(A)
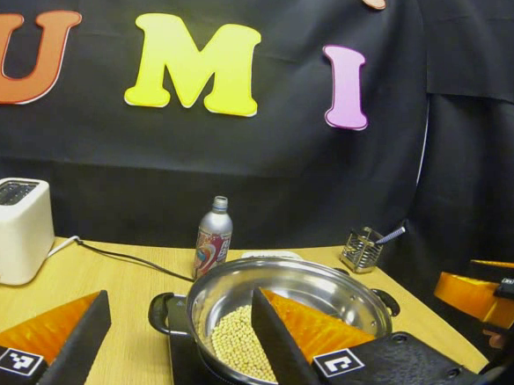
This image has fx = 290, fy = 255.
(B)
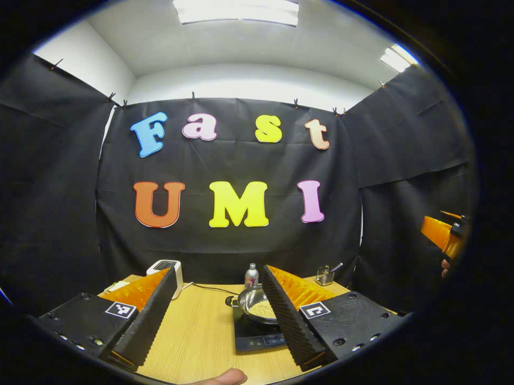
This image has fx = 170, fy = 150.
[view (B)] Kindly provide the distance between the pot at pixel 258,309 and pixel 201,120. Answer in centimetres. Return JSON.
{"result_cm": 119.6}
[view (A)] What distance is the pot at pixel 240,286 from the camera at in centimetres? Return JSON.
{"result_cm": 35.7}
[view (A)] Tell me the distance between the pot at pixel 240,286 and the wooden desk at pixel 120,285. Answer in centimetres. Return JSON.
{"result_cm": 22.5}
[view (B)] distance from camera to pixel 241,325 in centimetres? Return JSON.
{"result_cm": 37.1}
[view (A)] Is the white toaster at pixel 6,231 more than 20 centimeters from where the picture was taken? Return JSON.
{"result": true}
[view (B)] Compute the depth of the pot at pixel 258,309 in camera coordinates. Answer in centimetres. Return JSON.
{"result_cm": 39.3}
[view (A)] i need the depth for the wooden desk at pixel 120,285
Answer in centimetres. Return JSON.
{"result_cm": 42.3}
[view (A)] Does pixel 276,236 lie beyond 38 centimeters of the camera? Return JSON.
{"result": true}
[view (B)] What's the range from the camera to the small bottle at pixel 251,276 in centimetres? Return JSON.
{"result_cm": 63.6}
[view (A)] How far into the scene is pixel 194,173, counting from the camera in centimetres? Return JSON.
{"result_cm": 69.2}
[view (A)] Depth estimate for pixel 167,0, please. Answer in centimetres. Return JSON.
{"result_cm": 55.4}
